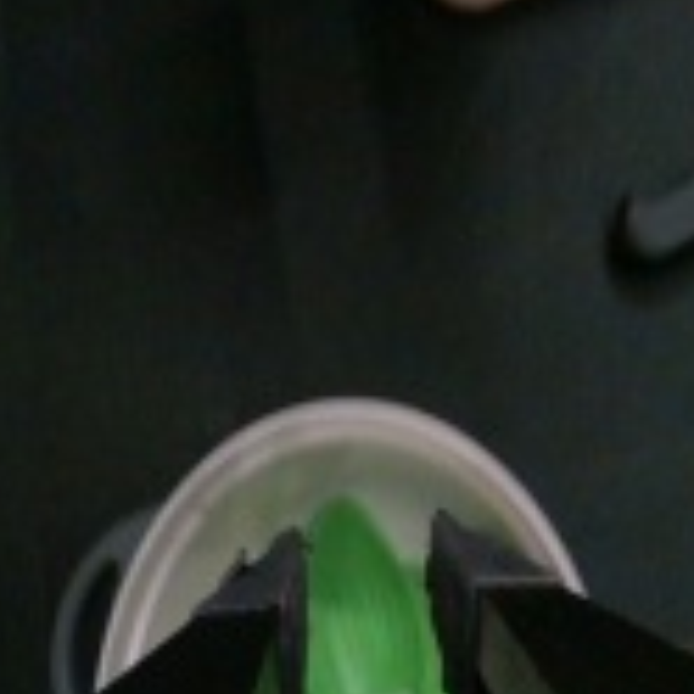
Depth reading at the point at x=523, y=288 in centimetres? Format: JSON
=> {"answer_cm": 24.8}
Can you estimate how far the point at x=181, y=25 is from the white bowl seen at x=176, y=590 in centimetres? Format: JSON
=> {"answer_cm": 14.2}
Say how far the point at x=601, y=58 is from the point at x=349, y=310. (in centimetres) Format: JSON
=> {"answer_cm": 9.0}
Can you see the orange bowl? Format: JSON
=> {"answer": false}
